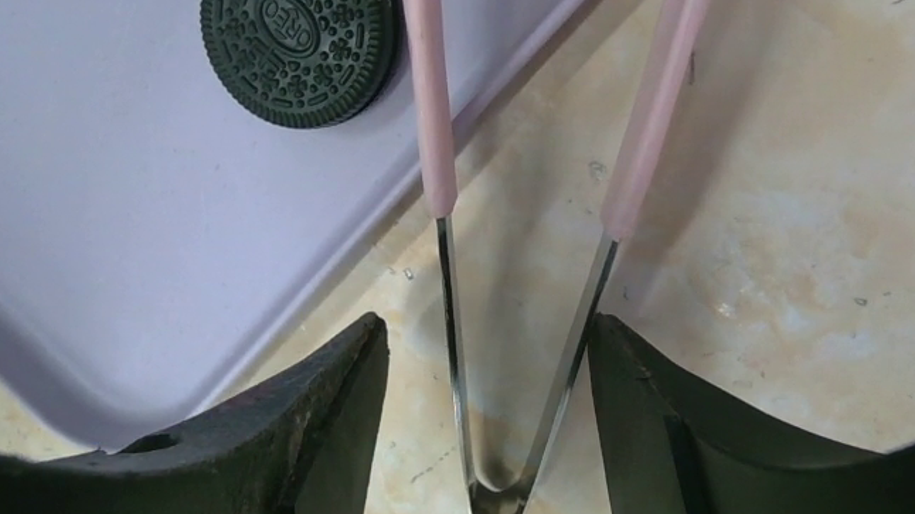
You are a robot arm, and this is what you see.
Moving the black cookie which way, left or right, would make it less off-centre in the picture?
right
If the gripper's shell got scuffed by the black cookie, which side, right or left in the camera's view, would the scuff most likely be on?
left
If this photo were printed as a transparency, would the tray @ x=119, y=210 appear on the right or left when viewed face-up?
left
